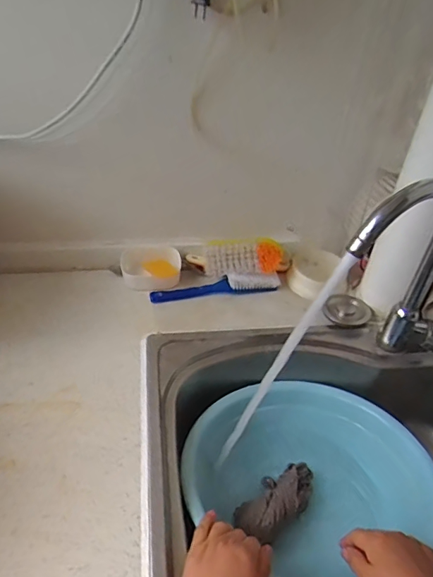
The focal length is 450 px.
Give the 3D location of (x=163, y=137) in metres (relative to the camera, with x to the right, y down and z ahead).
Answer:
(-0.088, -0.250, 0.751)

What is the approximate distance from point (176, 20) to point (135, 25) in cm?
5.5

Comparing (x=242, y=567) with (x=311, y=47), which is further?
(x=311, y=47)

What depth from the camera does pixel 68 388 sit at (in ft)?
2.121

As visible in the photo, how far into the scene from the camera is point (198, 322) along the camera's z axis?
75.6 cm

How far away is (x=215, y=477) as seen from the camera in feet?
2.246

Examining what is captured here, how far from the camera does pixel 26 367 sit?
2.200 ft

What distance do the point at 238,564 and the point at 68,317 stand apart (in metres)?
0.461

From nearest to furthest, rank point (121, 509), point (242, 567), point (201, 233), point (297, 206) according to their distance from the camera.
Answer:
point (242, 567) → point (121, 509) → point (297, 206) → point (201, 233)

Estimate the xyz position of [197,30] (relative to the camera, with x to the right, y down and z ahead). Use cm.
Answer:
(-2.5, -35.0, 61.5)

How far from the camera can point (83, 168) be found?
781mm

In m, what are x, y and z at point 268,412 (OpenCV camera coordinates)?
(0.086, 0.206, 0.751)

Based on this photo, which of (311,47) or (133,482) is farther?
(311,47)

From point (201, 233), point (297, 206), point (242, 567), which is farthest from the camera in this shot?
point (201, 233)

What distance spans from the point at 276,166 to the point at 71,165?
351 millimetres

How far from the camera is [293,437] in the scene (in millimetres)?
753

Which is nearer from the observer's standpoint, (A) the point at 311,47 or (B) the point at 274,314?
(A) the point at 311,47

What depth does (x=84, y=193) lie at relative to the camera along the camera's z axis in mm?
808

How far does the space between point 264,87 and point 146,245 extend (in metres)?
0.341

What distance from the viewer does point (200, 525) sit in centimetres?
52.2

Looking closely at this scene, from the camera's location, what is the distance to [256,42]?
0.615 metres

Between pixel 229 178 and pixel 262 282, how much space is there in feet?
0.630

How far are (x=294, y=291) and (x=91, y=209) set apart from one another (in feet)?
1.312
